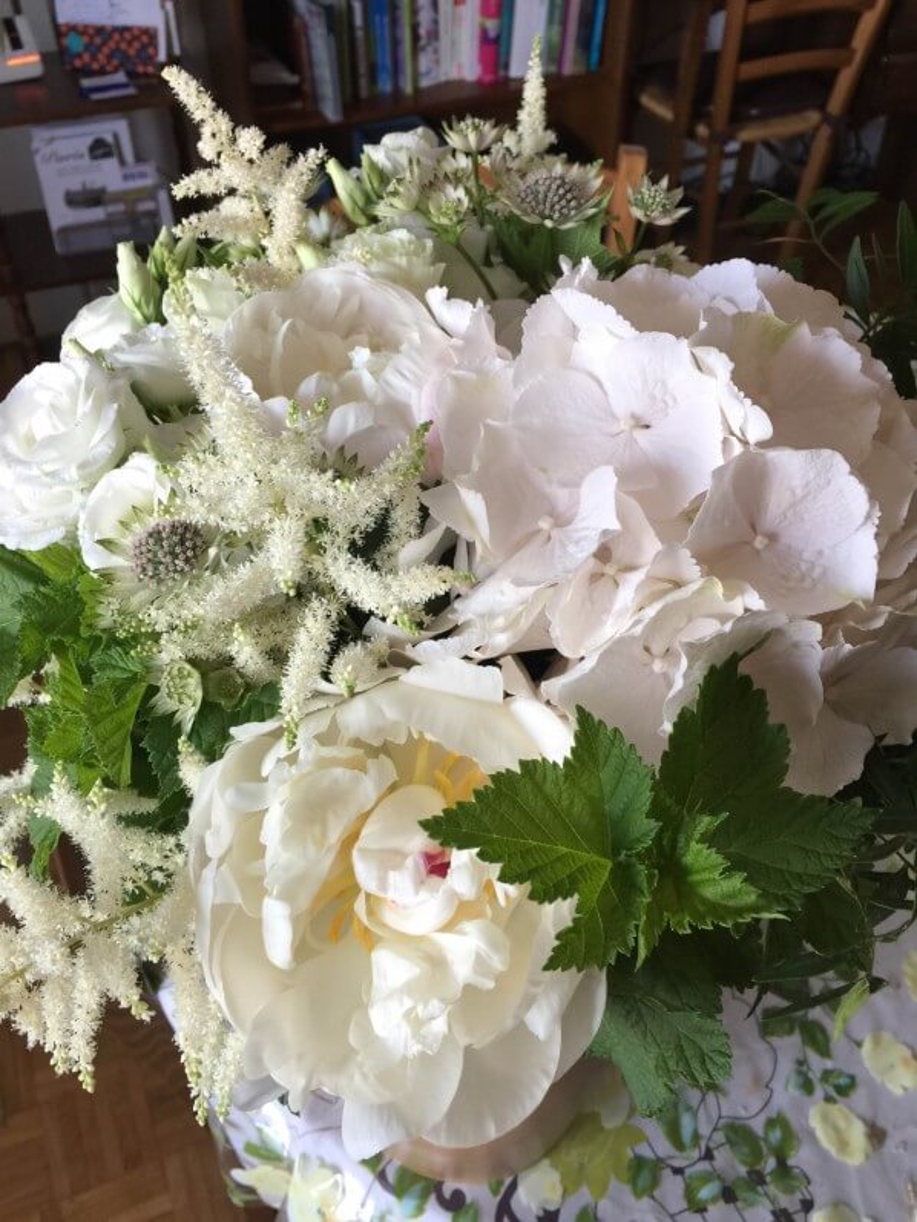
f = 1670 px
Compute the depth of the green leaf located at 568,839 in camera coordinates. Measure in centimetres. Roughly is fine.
About 47 centimetres.
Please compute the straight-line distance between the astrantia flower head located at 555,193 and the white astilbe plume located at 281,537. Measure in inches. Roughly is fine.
That's roughly 8 inches.
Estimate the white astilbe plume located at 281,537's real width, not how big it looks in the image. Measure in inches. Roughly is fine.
I'd say 4 inches.
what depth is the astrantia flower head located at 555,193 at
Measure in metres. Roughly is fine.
Somewhere near 0.60 metres.
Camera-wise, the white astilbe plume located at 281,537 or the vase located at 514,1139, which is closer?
the white astilbe plume
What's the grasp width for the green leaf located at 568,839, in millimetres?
Probably around 58 millimetres.
